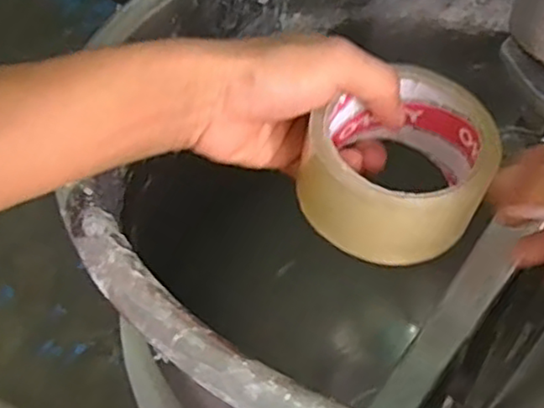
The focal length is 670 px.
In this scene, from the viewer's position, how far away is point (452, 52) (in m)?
0.643

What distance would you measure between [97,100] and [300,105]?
0.093 meters

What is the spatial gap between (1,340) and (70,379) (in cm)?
14.6

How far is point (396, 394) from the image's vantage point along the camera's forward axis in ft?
1.359

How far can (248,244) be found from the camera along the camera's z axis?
768 mm

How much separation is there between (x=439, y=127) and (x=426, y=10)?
0.301 metres

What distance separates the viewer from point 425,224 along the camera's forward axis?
0.308m

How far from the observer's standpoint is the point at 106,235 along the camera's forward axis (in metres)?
0.312

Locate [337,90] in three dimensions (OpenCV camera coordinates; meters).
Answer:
(0.032, -0.055, 0.321)

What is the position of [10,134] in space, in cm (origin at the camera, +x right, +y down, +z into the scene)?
(-10.8, -2.8, 27.5)

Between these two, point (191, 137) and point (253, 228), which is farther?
point (253, 228)

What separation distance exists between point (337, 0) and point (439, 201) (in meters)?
0.357

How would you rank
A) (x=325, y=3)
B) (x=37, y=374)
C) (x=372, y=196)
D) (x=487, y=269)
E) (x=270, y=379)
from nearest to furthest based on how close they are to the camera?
1. (x=270, y=379)
2. (x=372, y=196)
3. (x=487, y=269)
4. (x=325, y=3)
5. (x=37, y=374)

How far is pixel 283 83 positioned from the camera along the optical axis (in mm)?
306

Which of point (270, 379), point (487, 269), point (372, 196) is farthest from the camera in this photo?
point (487, 269)

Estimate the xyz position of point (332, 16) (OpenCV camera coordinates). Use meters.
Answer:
(0.057, -0.174, 0.619)

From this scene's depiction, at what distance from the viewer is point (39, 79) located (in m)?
0.285

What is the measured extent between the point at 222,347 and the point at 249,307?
509 mm

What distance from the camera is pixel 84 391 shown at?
1.008m

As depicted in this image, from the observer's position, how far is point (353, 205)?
0.310 m

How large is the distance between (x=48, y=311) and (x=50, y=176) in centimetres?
86.7

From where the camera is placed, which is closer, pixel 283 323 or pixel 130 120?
pixel 130 120

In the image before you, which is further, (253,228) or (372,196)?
(253,228)
